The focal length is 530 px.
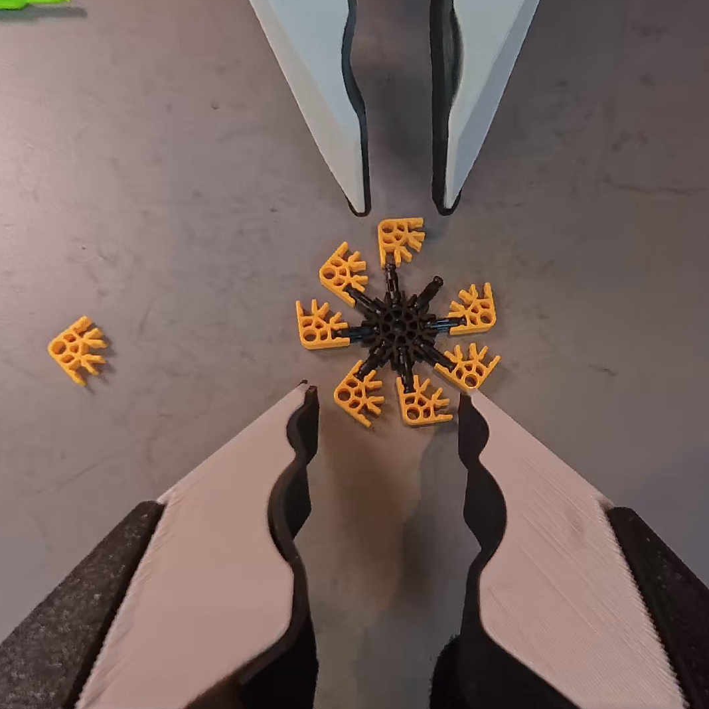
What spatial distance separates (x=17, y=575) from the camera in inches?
5.62

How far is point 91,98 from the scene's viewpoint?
0.19m

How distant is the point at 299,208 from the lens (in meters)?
0.18

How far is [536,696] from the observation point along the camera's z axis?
0.06 m

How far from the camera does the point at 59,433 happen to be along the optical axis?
157 millimetres

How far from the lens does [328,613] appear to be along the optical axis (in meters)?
0.14

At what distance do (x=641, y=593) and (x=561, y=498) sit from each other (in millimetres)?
23

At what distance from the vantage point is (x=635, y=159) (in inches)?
7.43

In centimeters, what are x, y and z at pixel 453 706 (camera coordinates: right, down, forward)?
(2.8, 9.8, 12.9)

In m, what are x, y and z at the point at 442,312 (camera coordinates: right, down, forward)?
(0.029, -0.010, 0.170)

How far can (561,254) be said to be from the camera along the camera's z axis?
177 mm

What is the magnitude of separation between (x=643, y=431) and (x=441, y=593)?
0.08m

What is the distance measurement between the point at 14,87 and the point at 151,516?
16.4cm

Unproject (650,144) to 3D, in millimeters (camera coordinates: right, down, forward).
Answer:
(102, -67, 191)

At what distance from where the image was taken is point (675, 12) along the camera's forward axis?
0.685 feet
